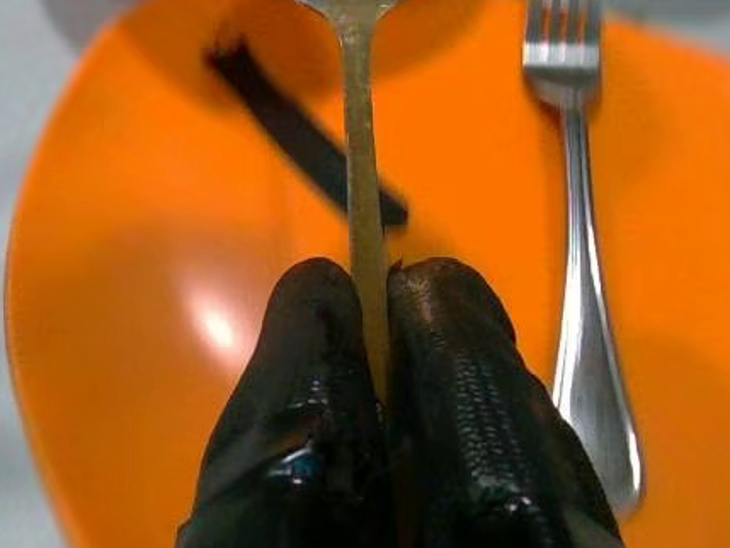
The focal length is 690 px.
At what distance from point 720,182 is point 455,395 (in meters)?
0.141

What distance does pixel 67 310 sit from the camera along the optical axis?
0.149 meters

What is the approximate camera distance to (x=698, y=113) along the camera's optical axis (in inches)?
7.48

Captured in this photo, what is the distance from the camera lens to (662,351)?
0.156m

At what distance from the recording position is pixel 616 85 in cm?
19.9

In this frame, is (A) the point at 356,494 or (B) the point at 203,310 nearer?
(A) the point at 356,494

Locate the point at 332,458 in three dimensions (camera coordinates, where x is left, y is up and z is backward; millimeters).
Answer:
(3, -16, -62)

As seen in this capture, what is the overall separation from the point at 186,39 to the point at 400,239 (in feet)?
0.292

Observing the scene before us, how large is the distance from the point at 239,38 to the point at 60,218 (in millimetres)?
79

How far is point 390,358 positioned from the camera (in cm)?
8.6

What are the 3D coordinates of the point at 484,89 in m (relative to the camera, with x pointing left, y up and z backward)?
(-0.034, 0.054, -0.200)

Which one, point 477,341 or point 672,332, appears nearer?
point 477,341

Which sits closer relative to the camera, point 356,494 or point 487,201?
point 356,494

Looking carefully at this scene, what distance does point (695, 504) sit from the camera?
0.134 meters

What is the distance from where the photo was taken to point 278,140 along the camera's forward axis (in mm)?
188

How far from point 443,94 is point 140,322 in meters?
0.106

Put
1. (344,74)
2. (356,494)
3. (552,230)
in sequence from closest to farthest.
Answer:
1. (356,494)
2. (344,74)
3. (552,230)

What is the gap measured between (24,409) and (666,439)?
0.127m

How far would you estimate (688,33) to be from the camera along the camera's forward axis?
9.08 inches

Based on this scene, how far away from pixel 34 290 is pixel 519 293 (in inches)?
4.38

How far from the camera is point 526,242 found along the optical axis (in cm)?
17.4

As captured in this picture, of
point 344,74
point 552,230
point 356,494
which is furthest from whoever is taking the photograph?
point 552,230

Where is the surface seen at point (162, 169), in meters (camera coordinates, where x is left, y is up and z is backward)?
(0.053, 0.027, -0.177)
